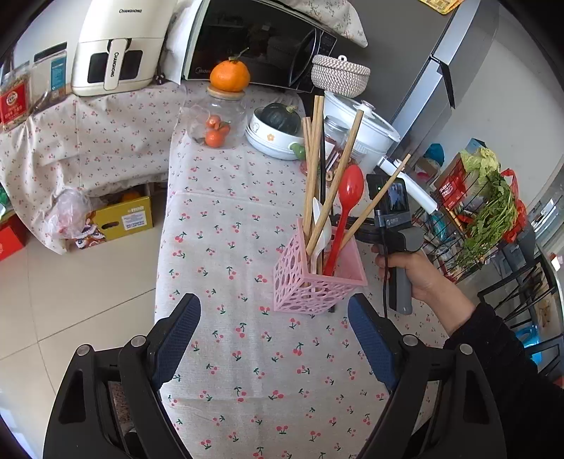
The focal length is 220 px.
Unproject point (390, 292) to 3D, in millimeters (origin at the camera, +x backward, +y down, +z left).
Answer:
(-315, 89, -191)

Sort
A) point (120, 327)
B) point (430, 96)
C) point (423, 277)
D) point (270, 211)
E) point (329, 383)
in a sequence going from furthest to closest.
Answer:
point (430, 96) > point (120, 327) > point (270, 211) > point (423, 277) > point (329, 383)

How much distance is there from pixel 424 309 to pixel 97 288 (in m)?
0.81

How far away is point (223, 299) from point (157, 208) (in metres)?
0.56

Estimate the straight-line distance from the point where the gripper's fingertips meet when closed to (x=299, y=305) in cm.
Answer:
13.9

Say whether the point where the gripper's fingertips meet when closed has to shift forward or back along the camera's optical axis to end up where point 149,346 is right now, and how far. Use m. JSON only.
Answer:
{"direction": "back", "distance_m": 0.066}

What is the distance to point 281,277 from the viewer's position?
0.27m

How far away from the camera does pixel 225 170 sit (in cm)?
40.2

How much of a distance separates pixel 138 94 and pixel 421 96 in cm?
85.6

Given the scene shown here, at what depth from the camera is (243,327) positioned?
0.24m

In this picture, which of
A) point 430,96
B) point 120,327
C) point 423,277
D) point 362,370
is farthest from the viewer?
point 430,96

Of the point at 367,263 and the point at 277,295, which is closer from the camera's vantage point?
the point at 277,295

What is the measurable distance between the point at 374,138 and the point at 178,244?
0.47m

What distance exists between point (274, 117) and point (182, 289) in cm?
40.4

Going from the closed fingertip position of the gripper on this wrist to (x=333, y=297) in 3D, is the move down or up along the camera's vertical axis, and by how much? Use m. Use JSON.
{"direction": "down", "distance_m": 0.035}

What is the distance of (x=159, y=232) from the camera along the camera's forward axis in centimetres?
61.3

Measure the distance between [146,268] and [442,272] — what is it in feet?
3.03

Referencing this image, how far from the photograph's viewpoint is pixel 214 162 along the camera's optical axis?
40.2cm

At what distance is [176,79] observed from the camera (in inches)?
15.24

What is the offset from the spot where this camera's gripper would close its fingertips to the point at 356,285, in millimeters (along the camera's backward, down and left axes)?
(-82, 14, -85)

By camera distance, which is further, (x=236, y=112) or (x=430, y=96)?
(x=430, y=96)

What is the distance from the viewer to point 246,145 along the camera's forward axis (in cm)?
48.4

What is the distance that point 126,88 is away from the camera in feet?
1.04

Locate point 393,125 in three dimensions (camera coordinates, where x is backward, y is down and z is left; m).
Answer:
(-0.630, -0.413, -0.431)

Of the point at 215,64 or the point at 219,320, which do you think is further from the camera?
the point at 215,64

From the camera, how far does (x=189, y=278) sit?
0.835 feet

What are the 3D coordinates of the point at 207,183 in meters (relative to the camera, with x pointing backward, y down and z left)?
(-0.362, -0.097, 0.120)
